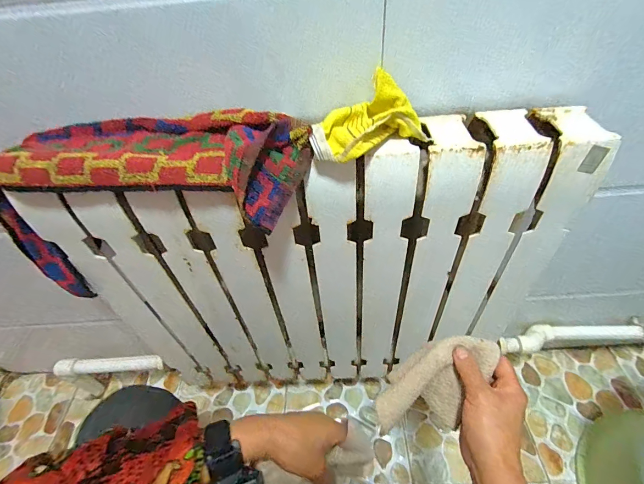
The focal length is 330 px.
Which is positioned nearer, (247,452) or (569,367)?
(247,452)

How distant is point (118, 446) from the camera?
0.321 metres

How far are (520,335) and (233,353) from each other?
639mm

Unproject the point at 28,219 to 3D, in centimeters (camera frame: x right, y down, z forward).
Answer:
(-35.0, -2.7, 39.9)

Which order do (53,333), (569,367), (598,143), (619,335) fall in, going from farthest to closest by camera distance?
(53,333)
(569,367)
(619,335)
(598,143)

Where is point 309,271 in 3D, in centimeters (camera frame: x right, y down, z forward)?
(-1.8, 4.3, 48.1)

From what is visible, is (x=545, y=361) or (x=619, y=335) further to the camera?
(x=545, y=361)

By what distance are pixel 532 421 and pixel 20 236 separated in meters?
1.060

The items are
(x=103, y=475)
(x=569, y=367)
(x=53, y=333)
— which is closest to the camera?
(x=103, y=475)

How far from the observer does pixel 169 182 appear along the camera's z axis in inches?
13.95

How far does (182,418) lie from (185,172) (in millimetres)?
262

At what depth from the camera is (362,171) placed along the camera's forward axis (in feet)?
1.211

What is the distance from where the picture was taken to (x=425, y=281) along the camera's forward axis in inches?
20.00

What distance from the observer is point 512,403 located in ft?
1.148

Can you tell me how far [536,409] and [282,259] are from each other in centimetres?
77.2

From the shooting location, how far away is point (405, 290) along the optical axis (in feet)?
1.714

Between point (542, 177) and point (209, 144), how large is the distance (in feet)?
1.231

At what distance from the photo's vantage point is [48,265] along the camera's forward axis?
451mm

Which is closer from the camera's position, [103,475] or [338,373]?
[103,475]

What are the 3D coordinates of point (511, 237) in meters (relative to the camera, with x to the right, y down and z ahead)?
(0.248, -0.006, 0.438)

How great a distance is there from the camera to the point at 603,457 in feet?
2.328

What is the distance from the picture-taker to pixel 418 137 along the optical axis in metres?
0.365

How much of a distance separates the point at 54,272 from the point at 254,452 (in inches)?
14.24
